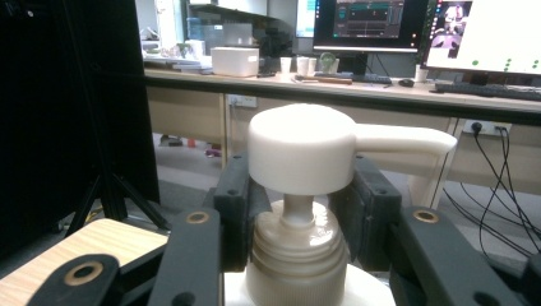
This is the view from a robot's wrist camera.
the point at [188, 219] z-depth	7 cm
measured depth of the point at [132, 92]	120 cm
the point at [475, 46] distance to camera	136 cm
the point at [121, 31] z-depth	110 cm
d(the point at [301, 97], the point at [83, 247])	78 cm
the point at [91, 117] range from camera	123 cm
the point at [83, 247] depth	47 cm
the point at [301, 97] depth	100 cm
